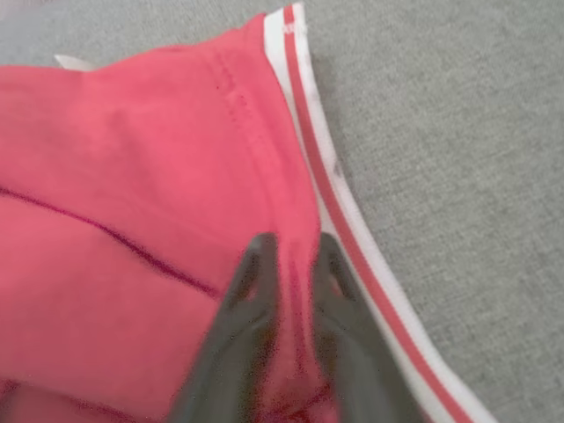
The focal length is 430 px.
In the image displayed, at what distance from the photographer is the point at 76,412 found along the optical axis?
0.080 metres

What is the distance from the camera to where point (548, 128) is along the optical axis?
0.124m

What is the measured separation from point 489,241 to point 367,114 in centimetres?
5.6

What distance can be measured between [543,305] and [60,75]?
153 mm

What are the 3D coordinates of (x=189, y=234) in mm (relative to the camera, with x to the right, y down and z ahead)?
(-21, 5, 100)

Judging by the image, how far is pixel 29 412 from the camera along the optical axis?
7.8 cm

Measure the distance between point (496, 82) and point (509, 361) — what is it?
8.9 cm

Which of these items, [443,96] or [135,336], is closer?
[135,336]

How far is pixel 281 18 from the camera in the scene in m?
0.145

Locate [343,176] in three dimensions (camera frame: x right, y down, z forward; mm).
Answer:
(17, -10, 116)

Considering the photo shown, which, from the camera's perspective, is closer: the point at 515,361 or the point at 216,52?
the point at 515,361

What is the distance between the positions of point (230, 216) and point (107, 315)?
3.9cm

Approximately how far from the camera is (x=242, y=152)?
0.117 m

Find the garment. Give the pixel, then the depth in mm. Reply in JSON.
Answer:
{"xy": [38, 231], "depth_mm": 86}

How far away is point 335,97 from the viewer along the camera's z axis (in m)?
0.147

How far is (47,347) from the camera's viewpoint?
2.85 inches

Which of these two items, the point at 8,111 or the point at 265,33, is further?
the point at 265,33

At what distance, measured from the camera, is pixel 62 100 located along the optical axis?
0.127 m
